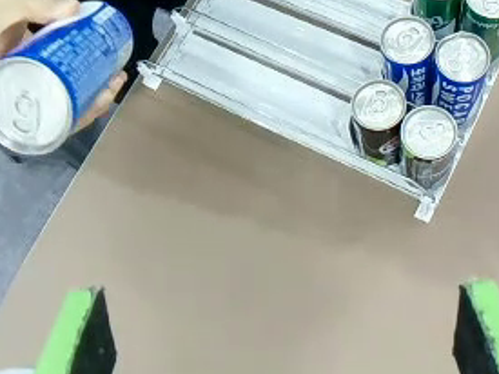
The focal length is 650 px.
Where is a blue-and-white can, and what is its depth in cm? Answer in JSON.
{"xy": [405, 39], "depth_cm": 60.3}
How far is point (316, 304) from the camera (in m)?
0.658
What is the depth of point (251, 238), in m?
0.697
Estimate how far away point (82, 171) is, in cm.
76.0
